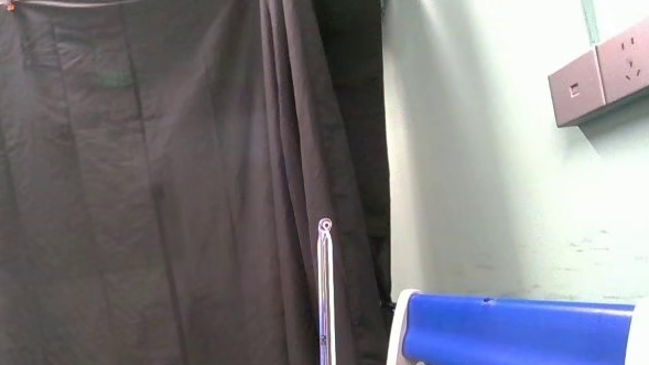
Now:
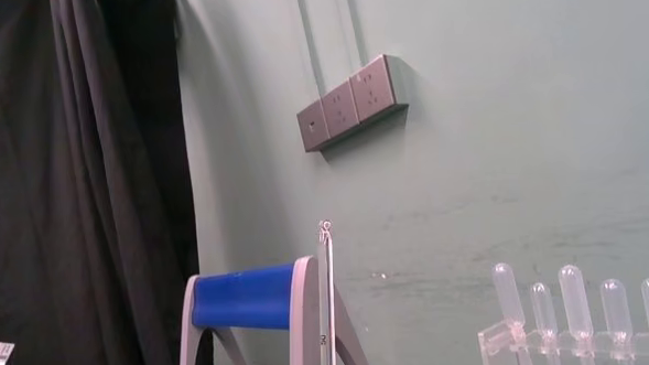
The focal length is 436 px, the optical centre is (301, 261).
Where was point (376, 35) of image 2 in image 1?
out of view
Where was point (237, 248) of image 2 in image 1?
[437, 247]
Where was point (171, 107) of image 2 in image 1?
[372, 85]
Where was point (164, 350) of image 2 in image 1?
[350, 360]
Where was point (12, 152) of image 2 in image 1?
[216, 139]
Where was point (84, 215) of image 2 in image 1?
[277, 204]
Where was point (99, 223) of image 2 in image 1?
[291, 212]
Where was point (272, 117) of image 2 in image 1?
[504, 85]
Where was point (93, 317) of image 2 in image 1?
[278, 310]
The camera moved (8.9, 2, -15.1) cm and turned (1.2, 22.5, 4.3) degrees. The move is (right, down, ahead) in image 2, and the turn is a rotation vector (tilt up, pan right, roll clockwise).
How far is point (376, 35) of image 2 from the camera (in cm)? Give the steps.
In image 1: out of view, so can't triangulate
Estimated depth ~ 77.2 cm
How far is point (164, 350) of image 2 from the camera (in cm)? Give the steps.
In image 1: (350, 360)
Lens distortion: small
With the camera's turn undone = (350, 360) rotated by (-1.2, -22.5, -4.3) degrees = (183, 376)
Shift in y = 376 - 350 = 26 px
Pixels from centre = 376 - 261 = 115 px
Depth = (focal length * move down - pixels from centre * move ahead) / shift = (436 * 2 - 115 * (-15.1)) / 26 = (872 - (-1736.5)) / 26 = 2608.5 / 26 = 100.3 cm
